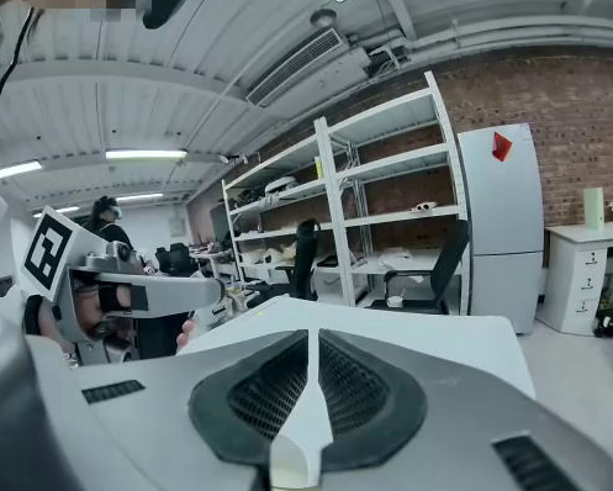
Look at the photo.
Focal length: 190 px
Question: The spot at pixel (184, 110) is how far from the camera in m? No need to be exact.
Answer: 2.0 meters.

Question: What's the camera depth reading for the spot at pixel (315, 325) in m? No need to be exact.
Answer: 0.5 meters.

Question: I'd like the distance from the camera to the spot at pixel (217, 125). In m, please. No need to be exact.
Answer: 2.6 meters.

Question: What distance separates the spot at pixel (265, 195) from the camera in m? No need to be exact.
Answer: 2.2 meters.

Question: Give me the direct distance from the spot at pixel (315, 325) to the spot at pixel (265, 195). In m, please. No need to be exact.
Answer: 2.0 meters.

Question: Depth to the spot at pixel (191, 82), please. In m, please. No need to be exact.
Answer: 1.4 meters.

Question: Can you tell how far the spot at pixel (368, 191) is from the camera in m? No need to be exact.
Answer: 2.0 meters.

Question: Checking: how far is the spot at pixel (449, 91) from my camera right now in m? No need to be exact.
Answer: 1.2 meters.

